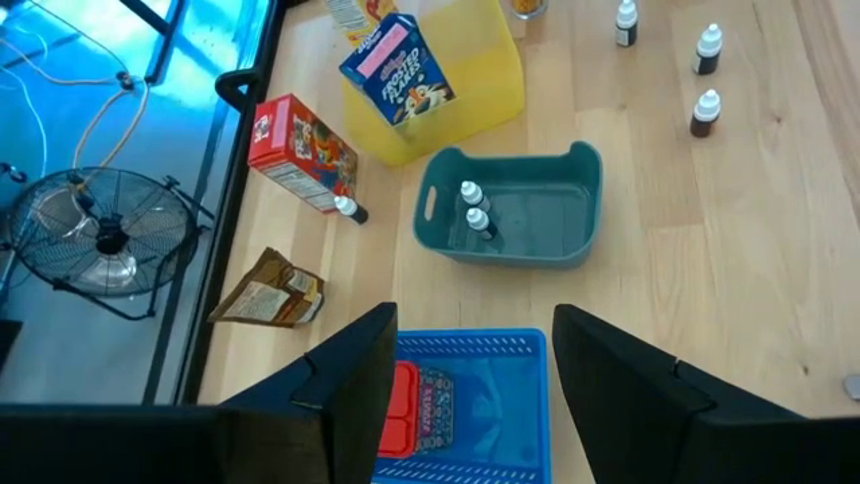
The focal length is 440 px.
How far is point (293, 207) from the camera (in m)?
0.537
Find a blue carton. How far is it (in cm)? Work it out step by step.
Location: (393, 69)
Opposite edges: (372, 33), (414, 116)
Span in the image = √((414 − 372)² + (116 − 33)²) = 93 px
Real span ≈ 8.7 cm
Distance from the camera = focal length × real span / span in the image = 440 × 8.7 / 93 = 41.2 cm
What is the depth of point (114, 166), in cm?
239.6
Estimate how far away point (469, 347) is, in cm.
35.7
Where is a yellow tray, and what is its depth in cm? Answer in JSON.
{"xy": [464, 27], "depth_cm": 47.9}
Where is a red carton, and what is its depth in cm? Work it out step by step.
Location: (300, 153)
Opposite edges: (255, 116), (342, 194)
Span in the image = √((342 − 255)² + (194 − 116)²) = 117 px
Real span ≈ 11.5 cm
Distance from the camera = focal length × real span / span in the image = 440 × 11.5 / 117 = 43.2 cm
